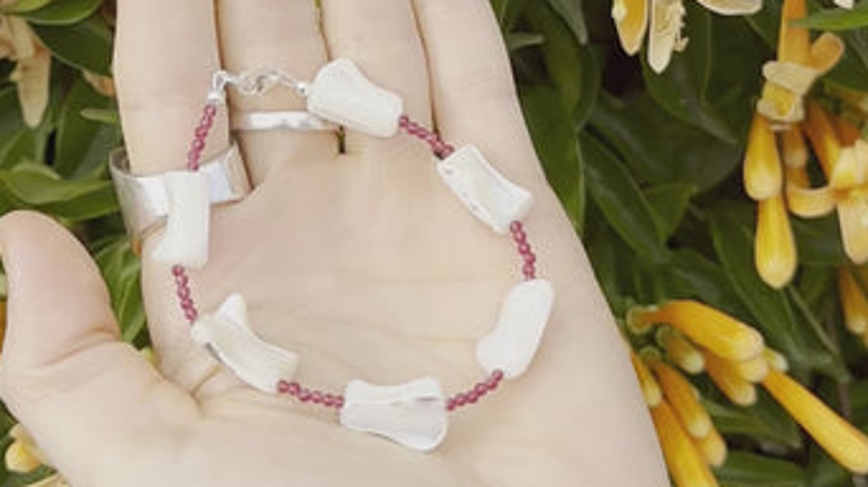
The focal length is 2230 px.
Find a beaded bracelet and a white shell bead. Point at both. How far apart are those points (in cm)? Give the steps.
Beaded bracelet: at (275, 361), depth ≈ 39.9 cm
White shell bead: at (397, 412), depth ≈ 40.7 cm
Gap in the image plane ≈ 2.4 cm
Depth gap = 40.7 - 39.9 = 0.8 cm
Straight-line distance = √(gap in the image plane² + depth gap²) = √(2.4² + 0.8²) = 2.5 cm
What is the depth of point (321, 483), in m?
0.394
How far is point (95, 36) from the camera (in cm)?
47.9
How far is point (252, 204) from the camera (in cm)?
42.4
